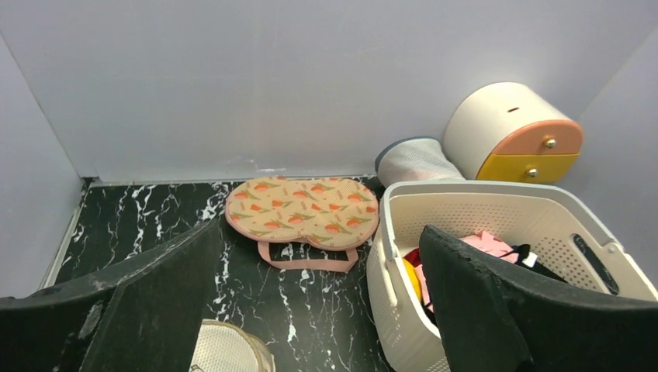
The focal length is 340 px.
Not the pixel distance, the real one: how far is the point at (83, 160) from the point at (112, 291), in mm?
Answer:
approximately 766 mm
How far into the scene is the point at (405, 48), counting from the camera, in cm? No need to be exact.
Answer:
approximately 65 cm
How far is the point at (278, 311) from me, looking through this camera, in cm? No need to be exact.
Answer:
approximately 57 cm
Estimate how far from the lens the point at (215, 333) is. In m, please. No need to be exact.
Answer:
approximately 0.50 m
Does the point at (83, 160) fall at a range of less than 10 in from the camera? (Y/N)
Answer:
N
